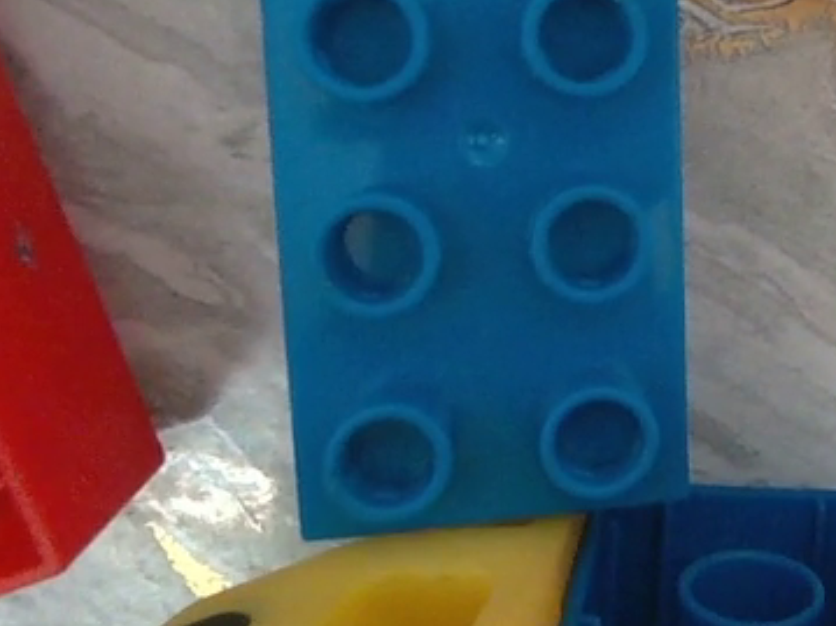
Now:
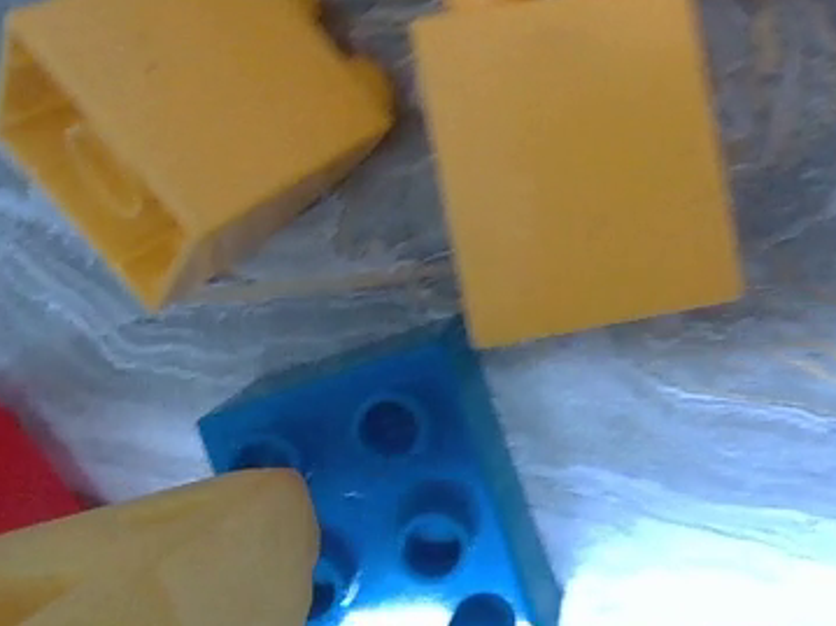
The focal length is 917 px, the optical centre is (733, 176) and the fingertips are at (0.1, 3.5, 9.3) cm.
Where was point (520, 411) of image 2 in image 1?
[689, 122]
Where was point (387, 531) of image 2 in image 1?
[527, 218]
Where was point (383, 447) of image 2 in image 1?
[560, 64]
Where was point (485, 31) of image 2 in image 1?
out of view
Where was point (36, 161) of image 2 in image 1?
out of view
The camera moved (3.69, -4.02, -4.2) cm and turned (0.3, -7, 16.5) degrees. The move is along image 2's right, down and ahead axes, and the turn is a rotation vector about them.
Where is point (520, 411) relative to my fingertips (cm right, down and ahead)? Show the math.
Same point in image 1: (689, 122)
Lens distortion: small
With the camera's turn undone = (689, 122) rotated by (-0.3, 7, -16.5) degrees = (787, 125)
Disparity in y = 125 - 411 = -286 px
Pixels from centre = 125 - 176 = -51 px
Depth = (focal length · move down - pixels from centre · move ahead) / disparity = (917 · (-4.02) - (-51) · (-4.2)) / (-286) = (-3686.34 - 214.2) / (-286) = -3900.54 / (-286) = 13.6 cm
Right of the camera = (x - centre x) · depth / focal length = (520 - 733) · 13.6 / 917 = -3.2 cm
Down from the camera = (y - centre y) · depth / focal length = (411 - 176) · 13.6 / 917 = 3.5 cm
From the fingertips = (right, down, depth) - fingertips = (-3.2, 3.5, 13.6) - (0.1, 3.5, 9.3) = (-3.3, 0.0, 4.3) cm
Between the fingers? no
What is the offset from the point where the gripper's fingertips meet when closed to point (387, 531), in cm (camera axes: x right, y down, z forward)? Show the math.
Same point in image 1: (527, 218)
Lens distortion: small
With the camera's turn undone = (527, 218) rotated by (-0.3, 7, -16.5) degrees = (661, 262)
Disparity in x = 661 - 387 = 274 px
Pixels from centre = 661 - 733 = -72 px
Depth = (focal length · move right - pixels from centre · move ahead) / disparity = (917 · 3.69 - (-72) · (-4.2)) / 274 = (3383.73 - 302.4) / 274 = 3081.33 / 274 = 11.2 cm
Right of the camera = (x - centre x) · depth / focal length = (387 - 733) · 11.2 / 917 = -4.2 cm
Down from the camera = (y - centre y) · depth / focal length = (531 - 176) · 11.2 / 917 = 4.3 cm
From the fingertips = (right, down, depth) - fingertips = (-4.2, 4.3, 11.2) - (0.1, 3.5, 9.3) = (-4.3, 0.8, 1.9) cm
Between the fingers? maybe
